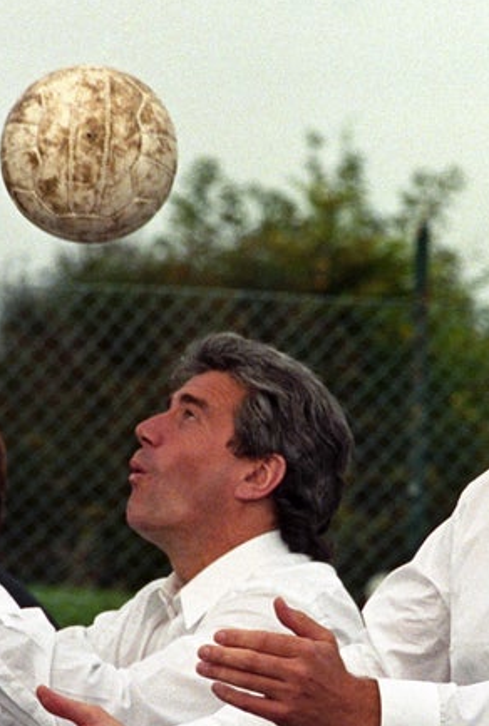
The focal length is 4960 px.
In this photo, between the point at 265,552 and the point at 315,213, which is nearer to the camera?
the point at 265,552

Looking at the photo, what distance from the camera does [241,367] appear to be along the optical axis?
8.77 metres

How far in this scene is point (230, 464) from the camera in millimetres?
8563

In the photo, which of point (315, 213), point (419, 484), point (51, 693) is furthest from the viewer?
point (315, 213)

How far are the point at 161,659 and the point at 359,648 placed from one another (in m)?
0.52

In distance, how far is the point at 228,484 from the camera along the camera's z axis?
8.55 meters

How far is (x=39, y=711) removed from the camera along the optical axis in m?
7.89

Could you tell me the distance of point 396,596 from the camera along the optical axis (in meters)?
7.59

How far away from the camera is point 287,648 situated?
20.0 ft

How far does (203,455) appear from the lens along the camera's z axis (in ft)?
28.0

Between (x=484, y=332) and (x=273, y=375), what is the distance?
6.94 metres

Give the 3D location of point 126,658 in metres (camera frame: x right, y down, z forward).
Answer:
(-0.21, 0.53, 8.94)

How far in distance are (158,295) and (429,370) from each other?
0.91 metres

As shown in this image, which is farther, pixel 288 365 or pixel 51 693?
pixel 288 365

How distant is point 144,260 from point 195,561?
16.2 m

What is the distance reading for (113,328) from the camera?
53.7ft

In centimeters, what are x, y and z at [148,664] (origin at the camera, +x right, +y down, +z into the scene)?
(-16, 49, 800)

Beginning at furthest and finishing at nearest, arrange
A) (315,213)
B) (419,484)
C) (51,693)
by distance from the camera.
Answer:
(315,213)
(419,484)
(51,693)

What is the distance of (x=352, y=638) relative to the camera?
8097 millimetres

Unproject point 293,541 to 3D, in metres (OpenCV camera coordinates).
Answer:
(0.09, 0.31, 8.73)

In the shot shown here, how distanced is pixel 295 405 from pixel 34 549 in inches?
322

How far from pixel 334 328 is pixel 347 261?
315 inches
